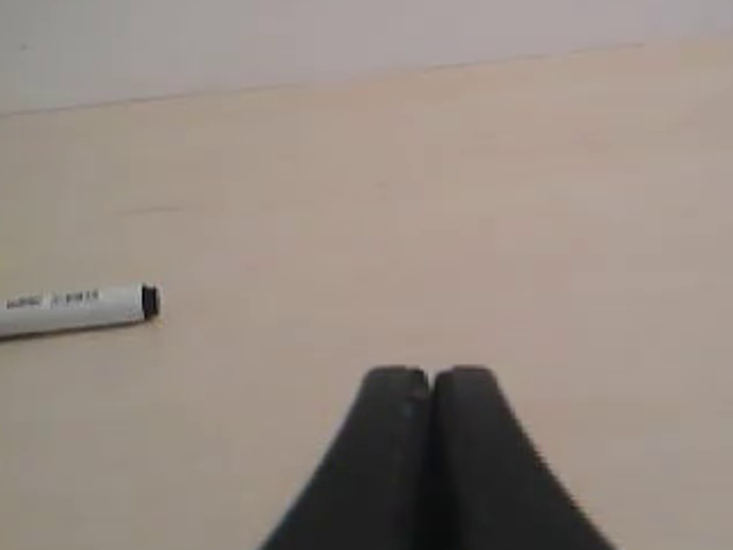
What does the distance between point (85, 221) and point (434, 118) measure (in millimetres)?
205

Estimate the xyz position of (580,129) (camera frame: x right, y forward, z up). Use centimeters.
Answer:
(12.1, 63.0, 8.2)

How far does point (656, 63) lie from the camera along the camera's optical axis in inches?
27.49

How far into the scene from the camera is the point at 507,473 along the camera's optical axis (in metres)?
0.095

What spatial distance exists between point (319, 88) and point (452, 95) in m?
0.086

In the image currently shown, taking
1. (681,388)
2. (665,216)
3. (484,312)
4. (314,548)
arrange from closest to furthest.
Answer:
(314,548) → (681,388) → (484,312) → (665,216)

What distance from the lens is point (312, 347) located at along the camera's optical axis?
1.575 feet

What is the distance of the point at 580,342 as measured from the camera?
0.469 m

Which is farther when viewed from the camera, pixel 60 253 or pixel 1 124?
pixel 1 124

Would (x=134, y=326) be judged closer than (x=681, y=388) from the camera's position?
No

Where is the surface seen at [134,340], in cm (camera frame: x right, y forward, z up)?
(-9.9, 49.4, -2.7)

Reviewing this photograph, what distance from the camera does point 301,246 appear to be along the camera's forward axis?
1.796 ft

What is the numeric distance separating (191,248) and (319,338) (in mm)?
102

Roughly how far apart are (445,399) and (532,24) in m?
0.627

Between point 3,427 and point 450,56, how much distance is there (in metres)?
0.377

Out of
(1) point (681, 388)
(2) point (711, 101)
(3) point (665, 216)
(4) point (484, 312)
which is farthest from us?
(2) point (711, 101)

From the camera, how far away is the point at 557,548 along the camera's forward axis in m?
0.084

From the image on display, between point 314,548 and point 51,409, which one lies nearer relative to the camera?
point 314,548

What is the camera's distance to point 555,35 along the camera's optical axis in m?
0.711

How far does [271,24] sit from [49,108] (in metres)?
0.147

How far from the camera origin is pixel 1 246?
56.8 cm

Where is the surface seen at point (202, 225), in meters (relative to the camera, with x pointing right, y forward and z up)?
(-0.082, 0.571, 0.025)

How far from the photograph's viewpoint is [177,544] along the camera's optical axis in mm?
396
